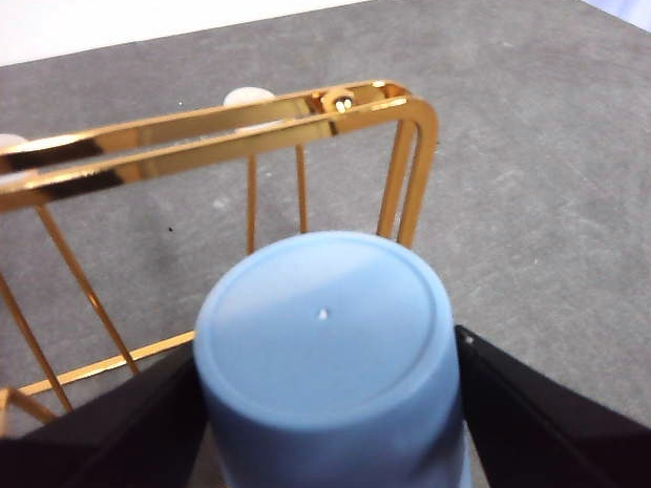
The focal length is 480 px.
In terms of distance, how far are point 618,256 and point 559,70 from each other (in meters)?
0.273

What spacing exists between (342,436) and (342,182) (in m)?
0.309

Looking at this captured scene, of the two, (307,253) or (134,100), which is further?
(134,100)

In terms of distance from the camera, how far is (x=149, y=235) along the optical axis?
0.339 m

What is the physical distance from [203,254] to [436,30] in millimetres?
422

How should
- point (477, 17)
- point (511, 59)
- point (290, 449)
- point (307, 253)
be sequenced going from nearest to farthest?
point (290, 449)
point (307, 253)
point (511, 59)
point (477, 17)

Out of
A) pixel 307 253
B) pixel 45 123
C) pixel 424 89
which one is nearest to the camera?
pixel 307 253

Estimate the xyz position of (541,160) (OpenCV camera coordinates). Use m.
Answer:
(0.184, -0.072, 0.406)

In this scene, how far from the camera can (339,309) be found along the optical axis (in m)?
0.102

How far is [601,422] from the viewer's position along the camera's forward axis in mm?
81

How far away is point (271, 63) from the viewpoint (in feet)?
1.691

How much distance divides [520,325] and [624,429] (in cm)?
22.5

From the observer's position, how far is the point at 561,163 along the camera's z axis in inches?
15.86

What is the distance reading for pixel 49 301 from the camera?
30.0 centimetres

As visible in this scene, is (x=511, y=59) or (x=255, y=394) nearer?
(x=255, y=394)

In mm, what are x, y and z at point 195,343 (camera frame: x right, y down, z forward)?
(-27, 21, 101)

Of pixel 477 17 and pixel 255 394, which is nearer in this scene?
pixel 255 394

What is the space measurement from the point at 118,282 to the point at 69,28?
0.308 metres

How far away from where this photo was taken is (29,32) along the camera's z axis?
45.7cm

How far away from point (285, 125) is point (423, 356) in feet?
0.252

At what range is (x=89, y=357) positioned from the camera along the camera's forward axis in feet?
0.897

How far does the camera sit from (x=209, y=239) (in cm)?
33.7

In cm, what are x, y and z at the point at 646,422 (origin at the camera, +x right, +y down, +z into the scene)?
(17.0, 9.5, 24.9)
